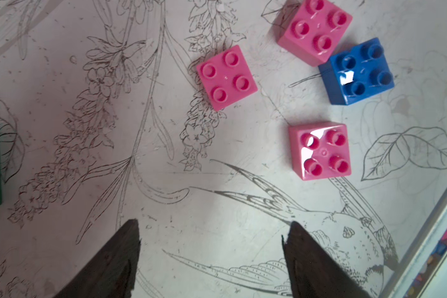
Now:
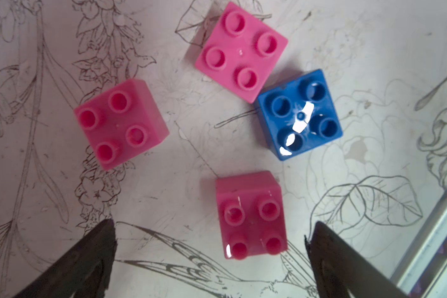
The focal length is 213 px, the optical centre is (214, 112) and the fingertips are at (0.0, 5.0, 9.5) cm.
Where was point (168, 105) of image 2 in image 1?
[253, 69]
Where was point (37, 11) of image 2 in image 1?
[161, 2]
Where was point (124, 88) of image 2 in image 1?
[235, 50]
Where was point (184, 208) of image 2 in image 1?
[263, 149]
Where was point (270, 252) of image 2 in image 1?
[340, 174]
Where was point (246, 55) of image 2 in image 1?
[322, 27]
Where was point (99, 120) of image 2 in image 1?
[218, 71]
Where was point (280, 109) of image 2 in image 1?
[348, 64]
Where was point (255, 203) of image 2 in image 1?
[328, 135]
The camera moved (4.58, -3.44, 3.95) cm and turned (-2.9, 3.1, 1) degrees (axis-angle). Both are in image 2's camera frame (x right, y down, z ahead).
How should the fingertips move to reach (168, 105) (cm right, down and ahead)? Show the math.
In image 1: (253, 69)
Lens distortion: small
With the camera's turn undone = (253, 69) rotated by (2.9, -3.1, -1) degrees = (241, 57)
Parallax in x = 241 − 168 = 73 px
Pixels from centre = 241 − 214 = 27 px
Depth = (focal length × move right − pixels from centre × move ahead) ÷ parallax = (213 × 4.58 − 27 × 3.95) ÷ 73 = (975.54 − 106.65) ÷ 73 = 868.89 ÷ 73 = 11.9 cm
Right of the camera = (x − centre x) × depth ÷ focal length = (168 − 214) × 11.9 ÷ 213 = -2.6 cm
Down from the camera = (y − centre y) × depth ÷ focal length = (105 − 112) × 11.9 ÷ 213 = -0.4 cm
From the fingertips = (right, down, depth) − fingertips = (-2.6, -0.4, 11.9) − (0.0, 5.0, 9.5) = (-2.6, -5.4, 2.4) cm
Between the fingers? no
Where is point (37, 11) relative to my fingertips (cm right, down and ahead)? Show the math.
In image 1: (161, 2)
Lens distortion: small
With the camera's turn undone = (161, 2) rotated by (2.9, -3.1, -1) degrees = (145, -13)
Parallax in x = 145 − 37 = 108 px
Pixels from centre = 145 − 214 = -69 px
Depth = (focal length × move right − pixels from centre × move ahead) ÷ parallax = (213 × 4.58 − (-69) × 3.95) ÷ 108 = (975.54 − (-272.55)) ÷ 108 = 1248.09 ÷ 108 = 11.6 cm
Right of the camera ≈ -9.6 cm
Down from the camera ≈ -5.2 cm
From the fingertips = (right, down, depth) − fingertips = (-9.6, -5.2, 11.6) − (0.0, 5.0, 9.5) = (-9.6, -10.2, 2.1) cm
Between the fingers? no
